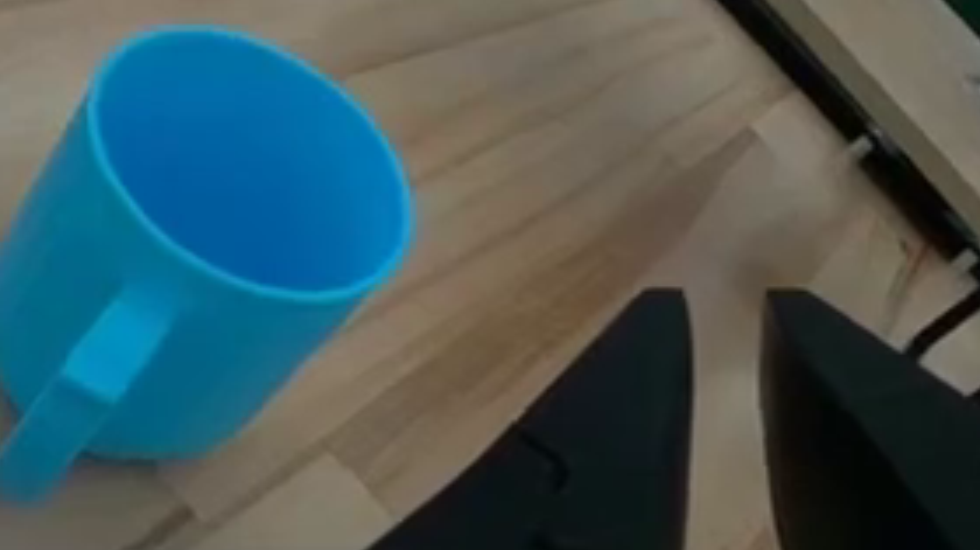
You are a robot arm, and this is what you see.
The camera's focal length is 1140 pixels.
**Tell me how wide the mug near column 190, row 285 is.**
7.6 centimeters

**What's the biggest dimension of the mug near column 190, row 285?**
11.5 centimeters

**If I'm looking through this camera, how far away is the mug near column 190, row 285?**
24.3 centimeters

